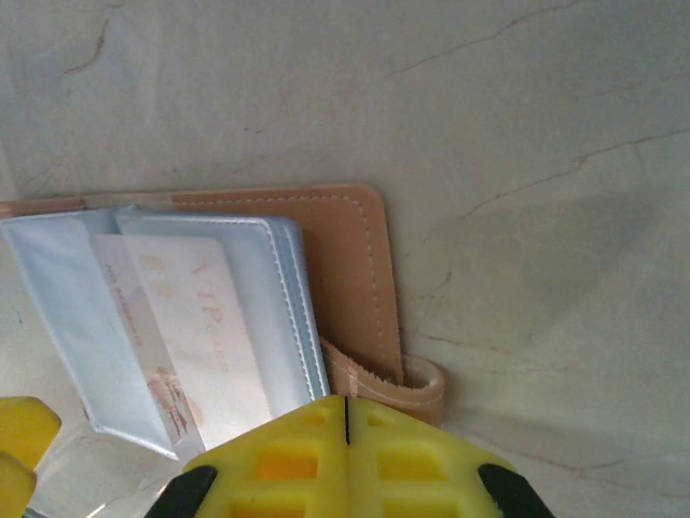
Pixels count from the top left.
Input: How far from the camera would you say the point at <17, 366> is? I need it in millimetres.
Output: It's 233 millimetres away.
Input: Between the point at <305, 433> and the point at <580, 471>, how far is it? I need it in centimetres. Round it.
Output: They're about 6 centimetres apart.
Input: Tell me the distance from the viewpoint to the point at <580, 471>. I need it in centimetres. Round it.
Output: 9 centimetres, roughly.
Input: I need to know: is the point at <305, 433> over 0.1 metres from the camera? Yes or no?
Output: No
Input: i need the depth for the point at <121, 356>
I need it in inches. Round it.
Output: The point at <121, 356> sits about 6 inches away.
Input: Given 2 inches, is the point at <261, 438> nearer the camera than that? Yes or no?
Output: No
